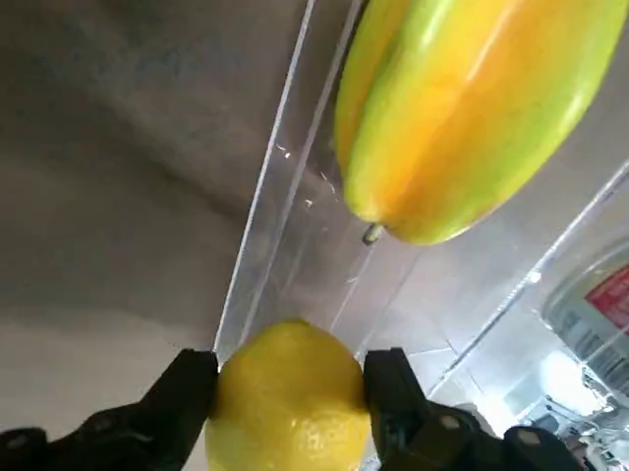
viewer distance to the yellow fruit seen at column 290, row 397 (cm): 12
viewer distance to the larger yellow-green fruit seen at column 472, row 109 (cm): 10
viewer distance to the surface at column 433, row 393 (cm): 41
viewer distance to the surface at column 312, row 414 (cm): 12
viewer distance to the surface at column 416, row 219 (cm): 12
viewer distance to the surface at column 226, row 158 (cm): 14
